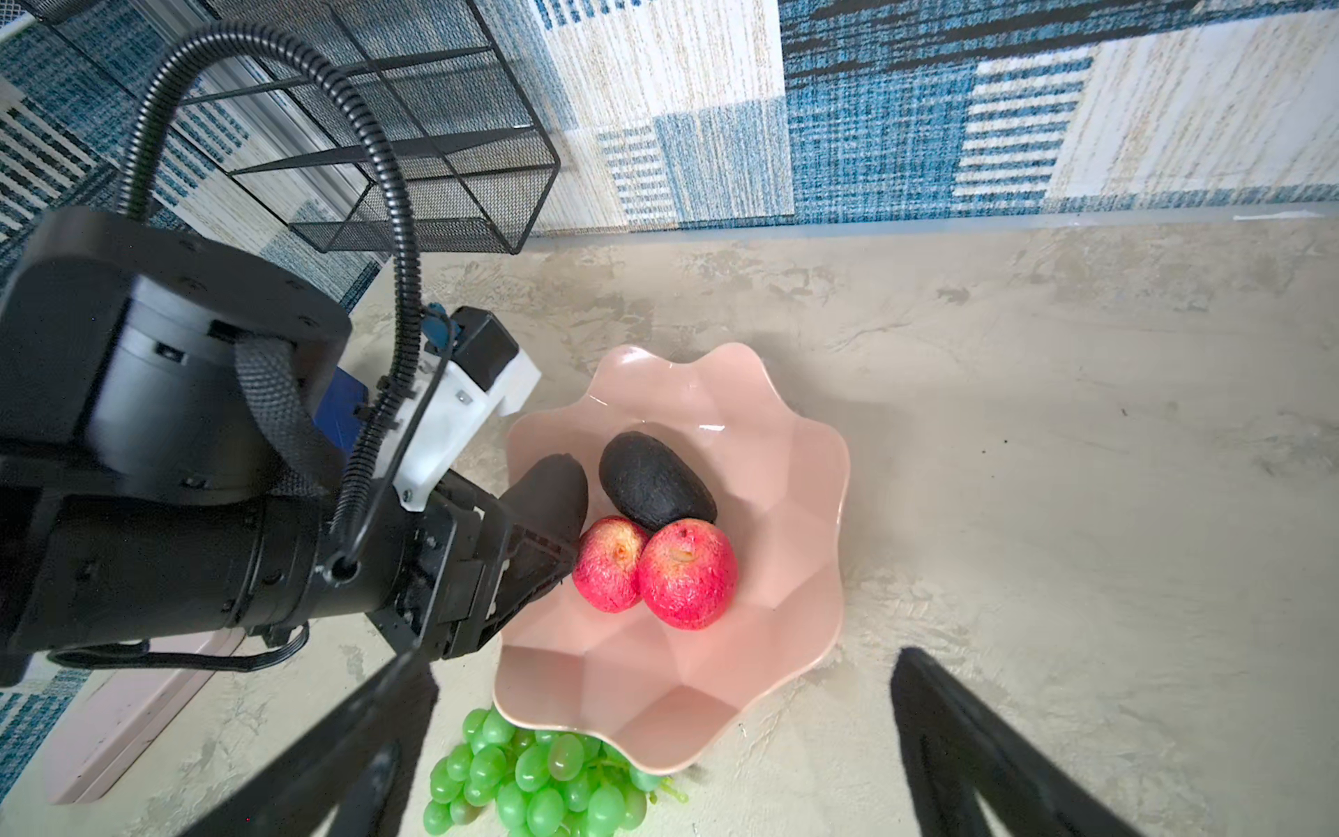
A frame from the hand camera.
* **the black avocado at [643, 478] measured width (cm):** 5.2
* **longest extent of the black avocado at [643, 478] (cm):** 7.4
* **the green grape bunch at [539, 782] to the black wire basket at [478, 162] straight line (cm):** 56.8
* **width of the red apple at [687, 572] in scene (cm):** 6.0
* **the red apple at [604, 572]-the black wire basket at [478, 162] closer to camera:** red apple
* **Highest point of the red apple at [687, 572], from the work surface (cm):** 6.0
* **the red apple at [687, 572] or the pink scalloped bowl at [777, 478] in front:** red apple
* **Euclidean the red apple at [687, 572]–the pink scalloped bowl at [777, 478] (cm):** 8.9
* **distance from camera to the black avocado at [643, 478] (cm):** 31.7
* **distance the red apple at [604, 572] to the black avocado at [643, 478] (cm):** 6.2
